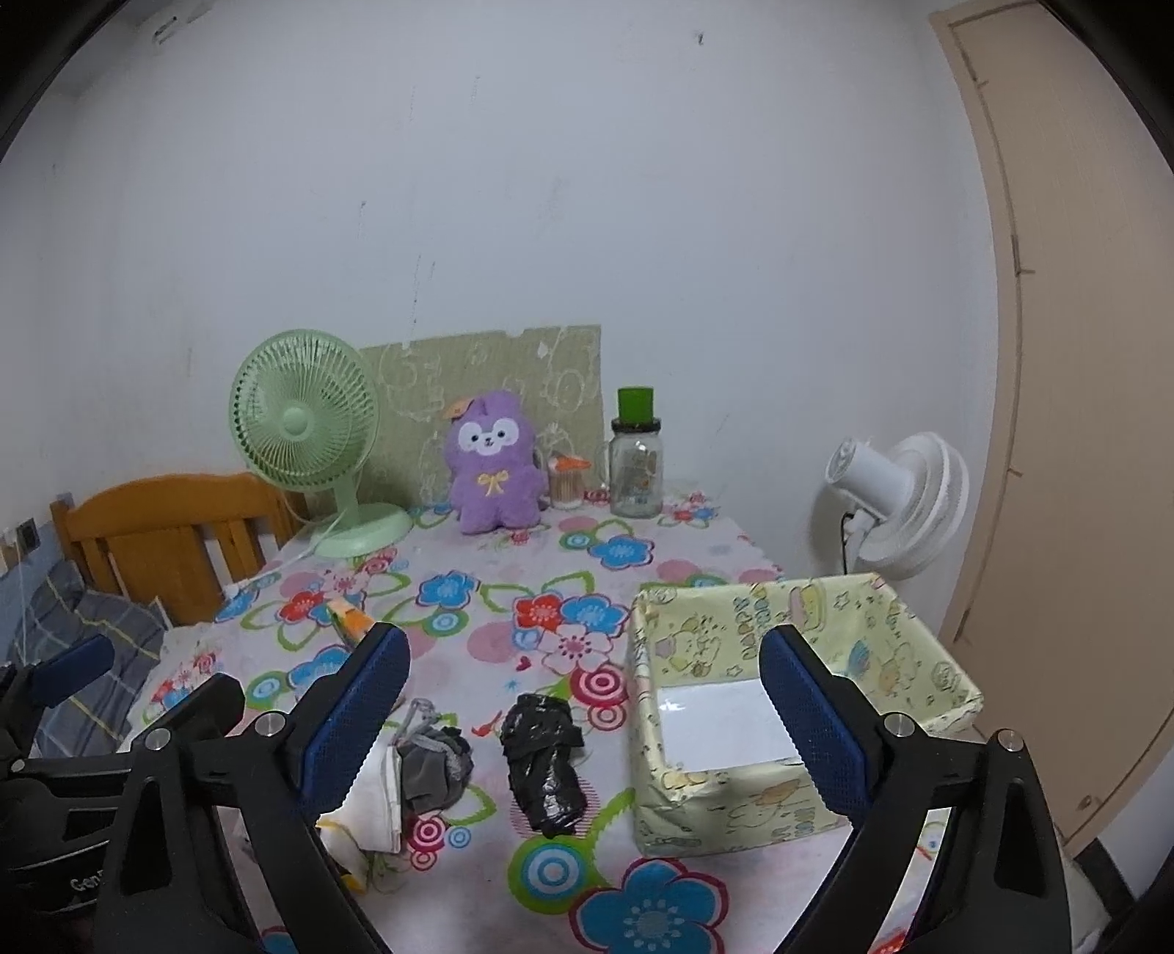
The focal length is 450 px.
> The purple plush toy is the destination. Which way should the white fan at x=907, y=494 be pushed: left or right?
left
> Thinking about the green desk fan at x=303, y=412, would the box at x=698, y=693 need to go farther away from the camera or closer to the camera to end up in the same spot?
farther
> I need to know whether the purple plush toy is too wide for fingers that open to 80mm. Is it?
yes
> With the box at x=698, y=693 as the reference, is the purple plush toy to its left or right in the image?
left
